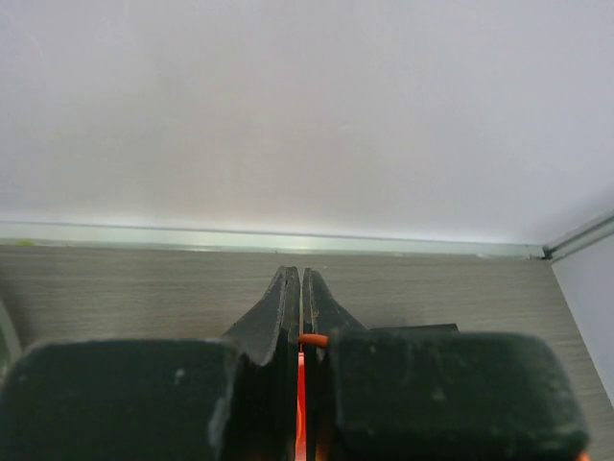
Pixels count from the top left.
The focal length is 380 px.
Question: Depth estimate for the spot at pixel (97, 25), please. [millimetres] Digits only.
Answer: 264

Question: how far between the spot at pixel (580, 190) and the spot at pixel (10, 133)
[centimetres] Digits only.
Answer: 70.0

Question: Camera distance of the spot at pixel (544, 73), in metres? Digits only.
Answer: 0.343

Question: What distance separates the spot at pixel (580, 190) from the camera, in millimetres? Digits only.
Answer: 541

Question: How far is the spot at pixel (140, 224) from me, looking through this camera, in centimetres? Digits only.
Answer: 50.2

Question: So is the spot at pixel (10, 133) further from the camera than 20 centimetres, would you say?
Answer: yes

